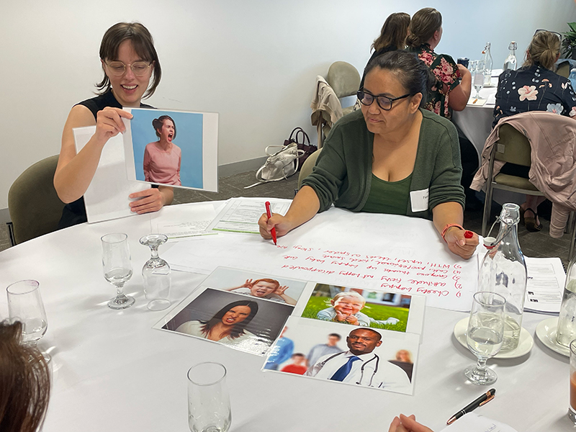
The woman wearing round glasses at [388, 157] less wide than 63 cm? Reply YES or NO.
YES.
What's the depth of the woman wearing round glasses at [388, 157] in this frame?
198.1 cm.
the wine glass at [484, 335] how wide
6.8 cm.
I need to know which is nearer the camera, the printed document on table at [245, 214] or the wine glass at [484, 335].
The wine glass.
